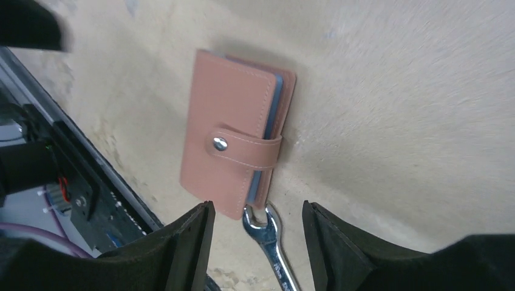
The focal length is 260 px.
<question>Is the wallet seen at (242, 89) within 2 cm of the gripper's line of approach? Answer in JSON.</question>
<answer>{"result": false}</answer>
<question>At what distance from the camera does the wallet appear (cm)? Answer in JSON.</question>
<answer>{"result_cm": 16.3}</answer>
